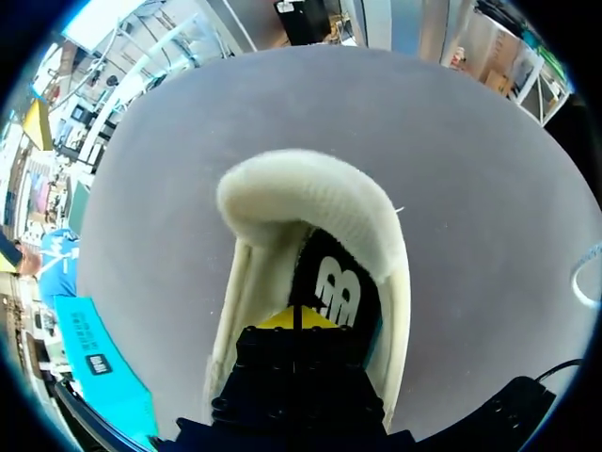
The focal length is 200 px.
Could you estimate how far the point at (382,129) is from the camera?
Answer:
6.1 in
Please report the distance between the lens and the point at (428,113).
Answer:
5.7 in
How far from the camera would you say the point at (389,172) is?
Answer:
5.8 in
